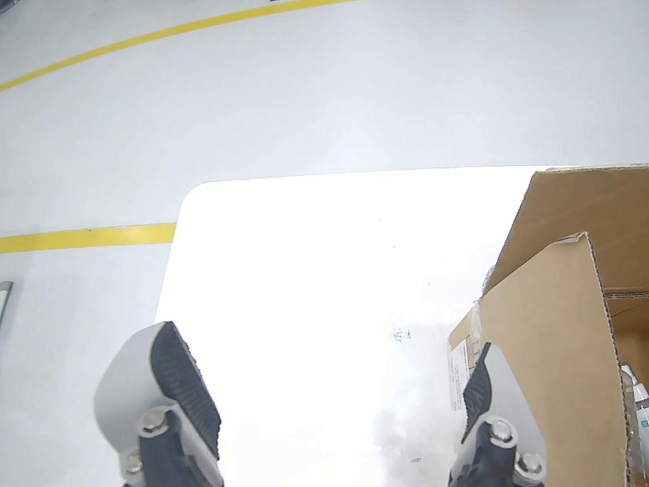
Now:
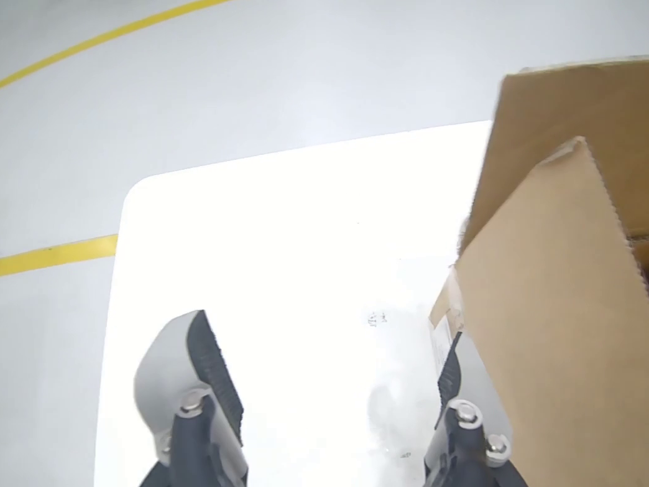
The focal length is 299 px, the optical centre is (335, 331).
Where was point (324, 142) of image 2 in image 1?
[360, 159]
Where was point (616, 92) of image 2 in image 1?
[621, 188]
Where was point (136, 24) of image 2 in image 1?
[192, 26]
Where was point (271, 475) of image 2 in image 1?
[291, 463]
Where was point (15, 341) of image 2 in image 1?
[46, 314]
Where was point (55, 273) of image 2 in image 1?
[92, 254]
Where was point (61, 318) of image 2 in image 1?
[92, 297]
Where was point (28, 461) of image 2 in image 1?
[44, 429]
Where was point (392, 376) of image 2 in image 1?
[409, 387]
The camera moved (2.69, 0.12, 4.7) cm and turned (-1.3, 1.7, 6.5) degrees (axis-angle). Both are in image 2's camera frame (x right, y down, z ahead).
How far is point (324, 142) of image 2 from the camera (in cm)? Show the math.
Match in image 1: (360, 159)
Lens distortion: small
With the camera's turn undone = (360, 159) rotated by (1.3, -1.7, -6.5) degrees = (331, 149)
Disparity in x = 331 - 324 = 7 px, too small to triangulate
Depth by eye ≈ 118.1 cm
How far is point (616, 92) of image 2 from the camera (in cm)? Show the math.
Match in image 1: (621, 188)
Lens distortion: too large to triangulate
Depth by eye ≈ 12.0 cm
